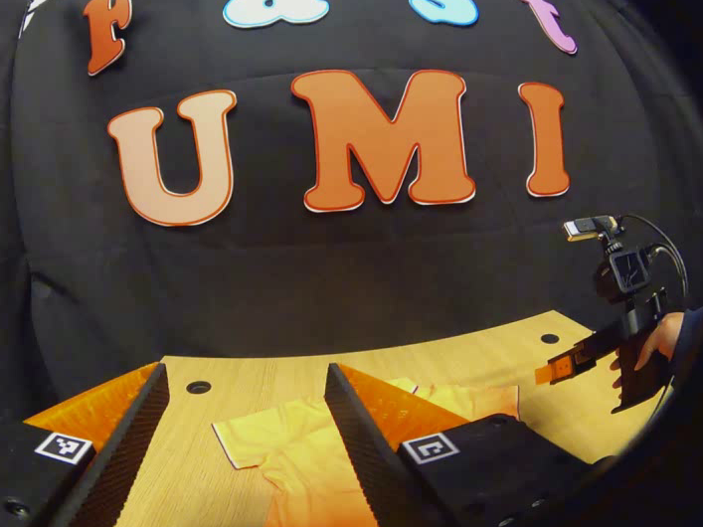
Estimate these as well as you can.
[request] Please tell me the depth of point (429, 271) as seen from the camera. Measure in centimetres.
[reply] 71.7 cm
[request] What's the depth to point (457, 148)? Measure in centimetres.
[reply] 61.7 cm
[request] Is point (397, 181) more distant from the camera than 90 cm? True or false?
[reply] false
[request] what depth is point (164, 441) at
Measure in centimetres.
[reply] 40.8 cm
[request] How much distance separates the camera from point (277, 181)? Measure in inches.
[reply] 24.1 in
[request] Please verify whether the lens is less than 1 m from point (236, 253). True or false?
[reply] true
